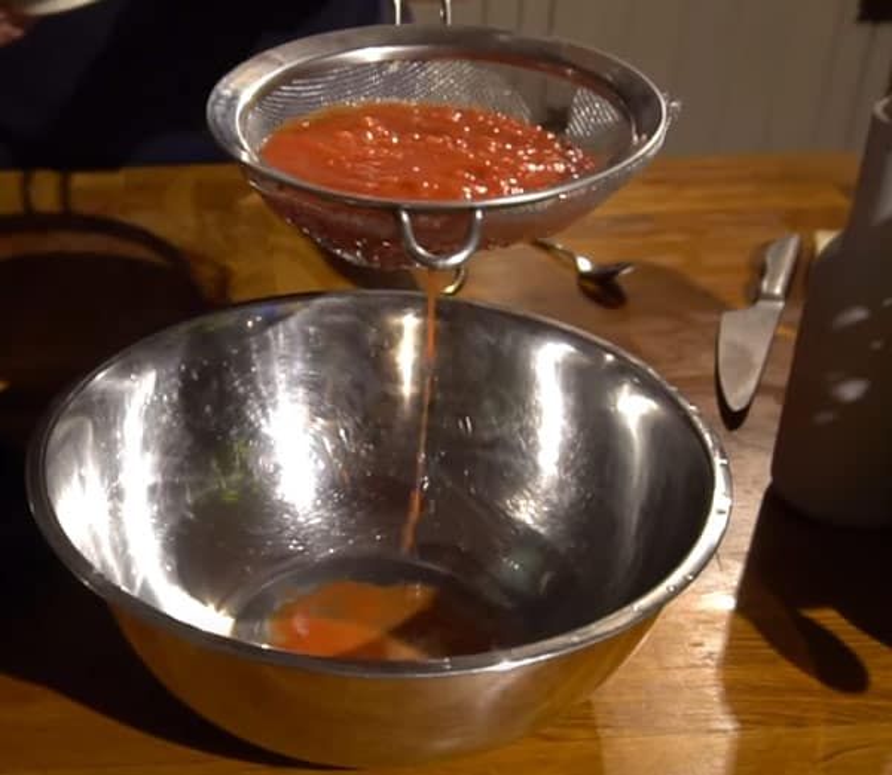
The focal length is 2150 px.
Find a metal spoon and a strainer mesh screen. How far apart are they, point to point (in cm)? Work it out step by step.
Metal spoon: pixel (586, 264), depth ≈ 120.1 cm
Strainer mesh screen: pixel (452, 91), depth ≈ 107.3 cm
Difference across the image ≈ 10.9 cm
Depth difference = 120.1 - 107.3 = 12.8 cm
Distance = √(difference across the image² + depth difference²) = √(10.9² + 12.8²) = 16.8 cm
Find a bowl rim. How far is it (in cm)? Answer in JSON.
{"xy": [388, 670], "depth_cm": 81.1}
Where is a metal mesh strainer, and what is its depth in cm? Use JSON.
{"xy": [440, 79], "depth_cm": 107.5}
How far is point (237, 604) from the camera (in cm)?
100.9
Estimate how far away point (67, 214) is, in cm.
124.3
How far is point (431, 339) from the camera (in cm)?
104.6
